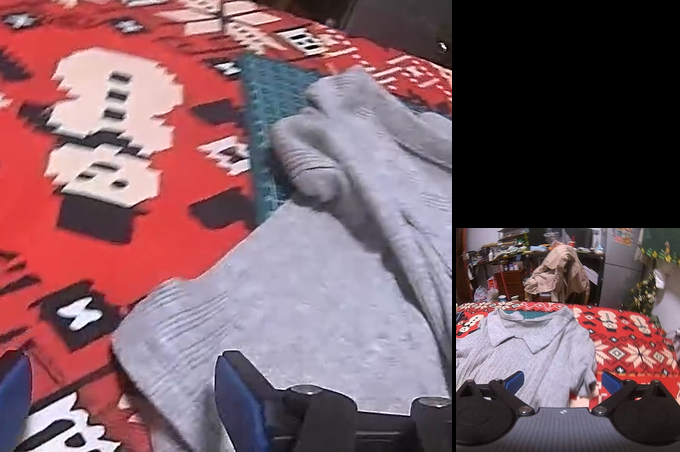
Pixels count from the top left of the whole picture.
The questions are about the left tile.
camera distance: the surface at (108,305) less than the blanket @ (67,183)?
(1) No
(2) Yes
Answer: 2
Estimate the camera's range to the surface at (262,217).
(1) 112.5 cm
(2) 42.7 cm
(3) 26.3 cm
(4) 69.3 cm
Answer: 3
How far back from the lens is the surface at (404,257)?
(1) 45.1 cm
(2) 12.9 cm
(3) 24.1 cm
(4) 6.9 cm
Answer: 3
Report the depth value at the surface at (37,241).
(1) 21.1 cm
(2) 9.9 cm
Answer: 1
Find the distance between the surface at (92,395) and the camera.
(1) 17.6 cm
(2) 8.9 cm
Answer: 1
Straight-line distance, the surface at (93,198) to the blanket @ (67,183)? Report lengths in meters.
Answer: 0.013 m.
